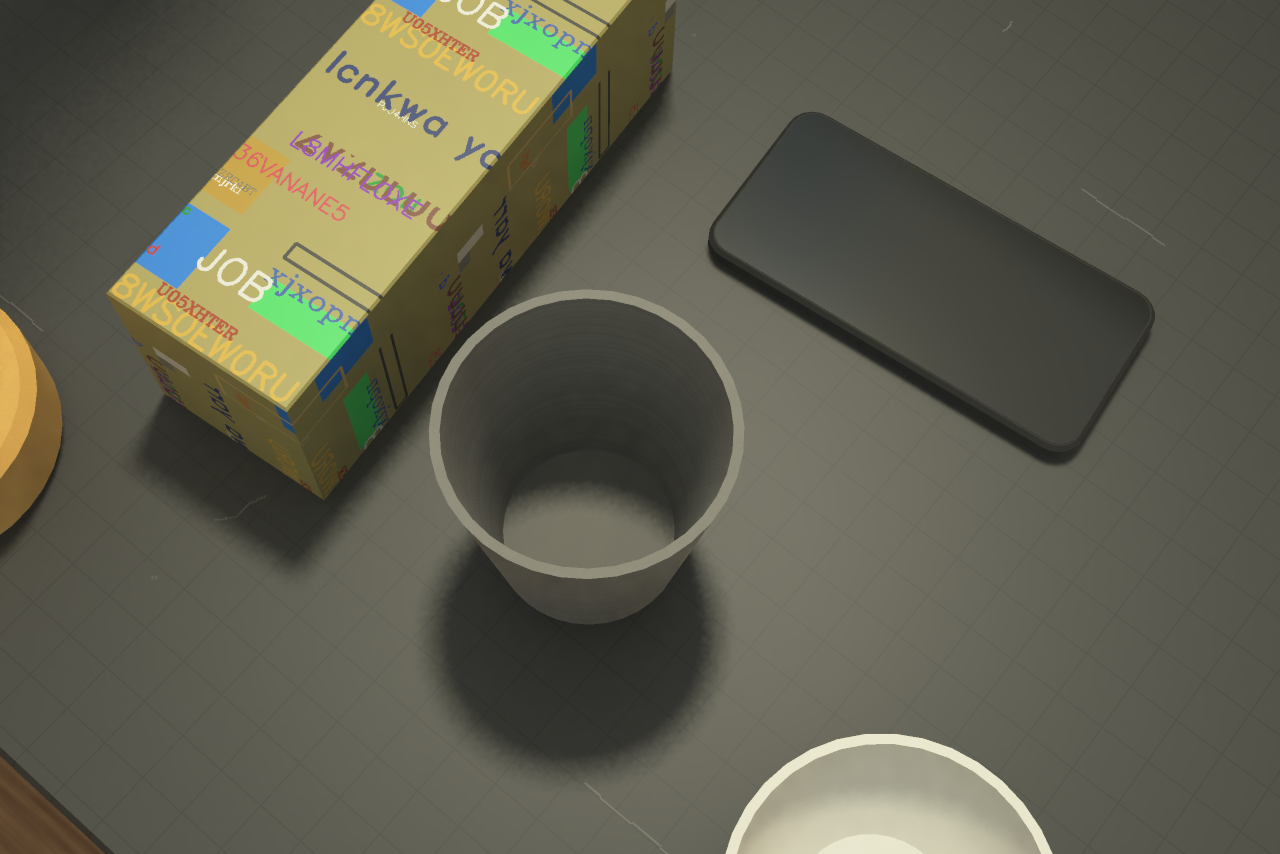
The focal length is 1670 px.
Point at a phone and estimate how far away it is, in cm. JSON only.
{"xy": [933, 282], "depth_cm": 57.3}
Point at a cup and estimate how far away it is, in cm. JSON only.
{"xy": [586, 448], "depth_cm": 54.9}
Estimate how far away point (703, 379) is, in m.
0.483
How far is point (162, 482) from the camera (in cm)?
54.7
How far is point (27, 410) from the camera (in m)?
0.520
